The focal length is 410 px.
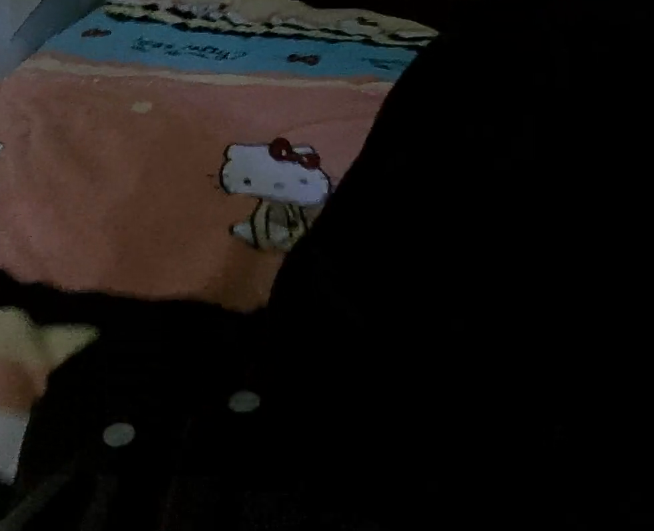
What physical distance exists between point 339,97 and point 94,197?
49.3cm

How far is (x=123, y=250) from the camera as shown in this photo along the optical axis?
1.143 feet

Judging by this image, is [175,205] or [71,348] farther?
[175,205]

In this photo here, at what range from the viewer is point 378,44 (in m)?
0.997

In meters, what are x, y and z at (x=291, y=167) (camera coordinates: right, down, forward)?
(-0.048, -0.130, 0.530)

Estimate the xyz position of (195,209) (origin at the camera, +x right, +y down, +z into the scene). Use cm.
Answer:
(-14.0, -5.8, 41.9)

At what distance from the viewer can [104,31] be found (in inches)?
29.89

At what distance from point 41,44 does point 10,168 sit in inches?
34.78

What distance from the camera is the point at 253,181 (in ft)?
1.592

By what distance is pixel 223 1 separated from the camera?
3.251 feet

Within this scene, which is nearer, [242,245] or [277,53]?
[242,245]

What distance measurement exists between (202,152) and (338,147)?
206 mm

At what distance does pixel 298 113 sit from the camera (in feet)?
2.093

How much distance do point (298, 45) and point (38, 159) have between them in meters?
0.689

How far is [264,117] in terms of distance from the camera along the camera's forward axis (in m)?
0.603

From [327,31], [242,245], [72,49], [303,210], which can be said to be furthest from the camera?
[327,31]

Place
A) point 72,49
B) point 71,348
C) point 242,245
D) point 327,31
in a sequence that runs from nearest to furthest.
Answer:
1. point 71,348
2. point 242,245
3. point 72,49
4. point 327,31

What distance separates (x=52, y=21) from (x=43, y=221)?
98.8cm

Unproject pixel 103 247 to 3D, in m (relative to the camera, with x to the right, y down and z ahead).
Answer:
(-0.210, -0.012, 0.344)

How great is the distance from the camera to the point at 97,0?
3.039 ft

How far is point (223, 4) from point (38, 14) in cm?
58.0

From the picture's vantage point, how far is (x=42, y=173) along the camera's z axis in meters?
0.391

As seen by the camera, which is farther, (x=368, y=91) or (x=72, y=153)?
(x=368, y=91)
